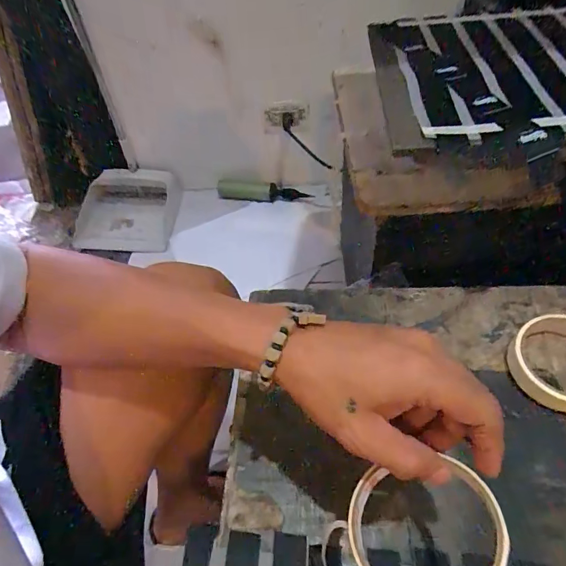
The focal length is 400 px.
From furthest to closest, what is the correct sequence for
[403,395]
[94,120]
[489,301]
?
1. [94,120]
2. [489,301]
3. [403,395]

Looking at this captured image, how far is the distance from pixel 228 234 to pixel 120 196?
33.8 centimetres

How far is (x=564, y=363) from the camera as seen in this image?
38.0cm

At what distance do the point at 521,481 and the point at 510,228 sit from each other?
0.30 meters

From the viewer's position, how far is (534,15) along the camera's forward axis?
0.47 m

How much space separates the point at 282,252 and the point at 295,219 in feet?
0.46

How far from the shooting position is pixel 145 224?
4.126 feet

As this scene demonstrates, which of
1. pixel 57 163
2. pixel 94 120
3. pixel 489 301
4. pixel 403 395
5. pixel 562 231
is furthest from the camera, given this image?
pixel 57 163

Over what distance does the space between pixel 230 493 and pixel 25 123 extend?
128.9cm

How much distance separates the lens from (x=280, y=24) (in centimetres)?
61.9

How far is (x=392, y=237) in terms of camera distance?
53.2 centimetres

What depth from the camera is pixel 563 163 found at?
1.445 ft

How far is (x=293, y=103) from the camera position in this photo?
94.8 centimetres

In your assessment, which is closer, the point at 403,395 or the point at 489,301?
the point at 403,395

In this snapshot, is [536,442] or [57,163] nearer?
[536,442]

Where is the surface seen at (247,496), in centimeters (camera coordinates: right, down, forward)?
(-3.0, 17.9, 32.7)

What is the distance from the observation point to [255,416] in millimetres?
369

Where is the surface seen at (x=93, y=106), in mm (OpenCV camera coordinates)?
(-496, -461, 1056)

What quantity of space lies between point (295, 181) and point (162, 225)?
1.444 ft

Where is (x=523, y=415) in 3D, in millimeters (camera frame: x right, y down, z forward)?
(215, 119, 356)

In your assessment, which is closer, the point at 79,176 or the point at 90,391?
the point at 90,391

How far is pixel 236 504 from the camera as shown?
1.058ft
